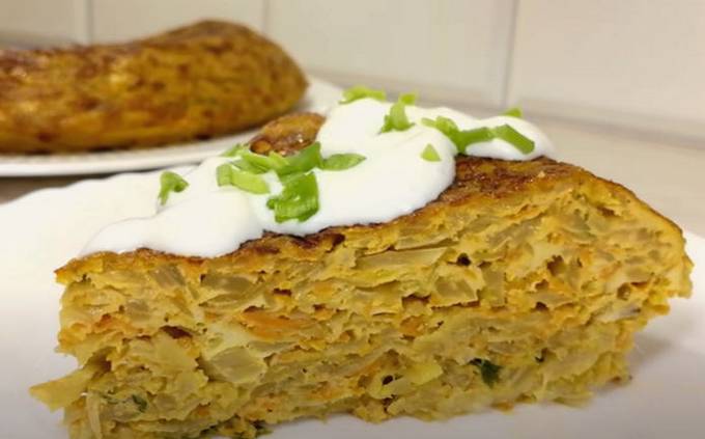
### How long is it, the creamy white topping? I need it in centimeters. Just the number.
8.8

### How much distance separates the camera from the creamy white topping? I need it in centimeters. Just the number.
26.9

